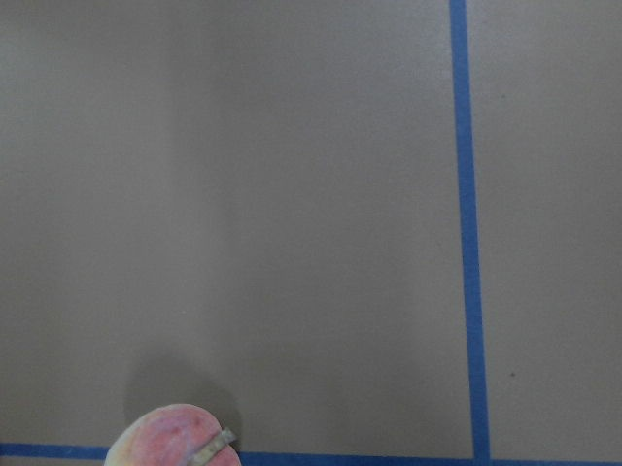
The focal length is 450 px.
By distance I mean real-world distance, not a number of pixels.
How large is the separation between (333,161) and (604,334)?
198mm

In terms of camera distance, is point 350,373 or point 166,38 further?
point 166,38

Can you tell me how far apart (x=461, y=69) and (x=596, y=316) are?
17.5 cm

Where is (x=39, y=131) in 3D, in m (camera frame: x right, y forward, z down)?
(-0.205, 0.337, -0.075)

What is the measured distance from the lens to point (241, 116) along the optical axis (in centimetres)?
31.1

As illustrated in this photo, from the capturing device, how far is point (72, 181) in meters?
0.332

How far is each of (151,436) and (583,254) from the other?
27.9cm

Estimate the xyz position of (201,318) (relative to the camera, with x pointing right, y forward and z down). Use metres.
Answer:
(-0.076, 0.313, 0.061)

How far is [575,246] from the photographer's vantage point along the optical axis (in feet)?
0.899

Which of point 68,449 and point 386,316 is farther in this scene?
point 68,449

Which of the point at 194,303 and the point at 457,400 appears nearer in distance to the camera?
the point at 457,400

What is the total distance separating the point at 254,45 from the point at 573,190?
0.229 meters

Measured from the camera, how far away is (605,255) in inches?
10.67

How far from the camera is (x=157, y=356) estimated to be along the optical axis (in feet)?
1.041

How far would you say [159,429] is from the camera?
0.851 feet

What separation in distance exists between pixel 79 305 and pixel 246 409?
0.474 ft

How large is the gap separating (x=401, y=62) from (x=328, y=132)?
0.066 meters

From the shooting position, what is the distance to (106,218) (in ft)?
1.071

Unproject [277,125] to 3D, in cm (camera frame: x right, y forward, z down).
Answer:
(-2.3, 30.7, -7.2)

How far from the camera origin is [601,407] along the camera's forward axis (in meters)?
0.269

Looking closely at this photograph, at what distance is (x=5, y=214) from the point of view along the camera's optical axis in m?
0.340
